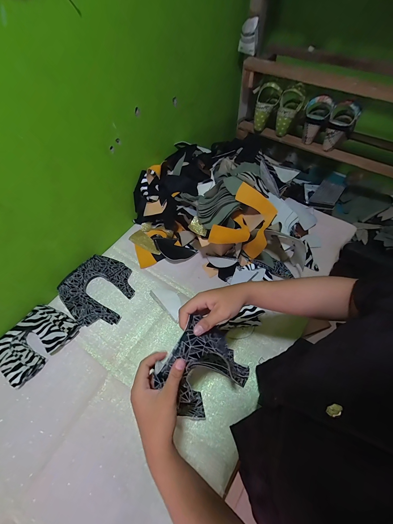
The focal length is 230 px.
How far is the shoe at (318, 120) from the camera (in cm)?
75.7
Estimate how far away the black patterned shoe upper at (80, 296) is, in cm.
63.8
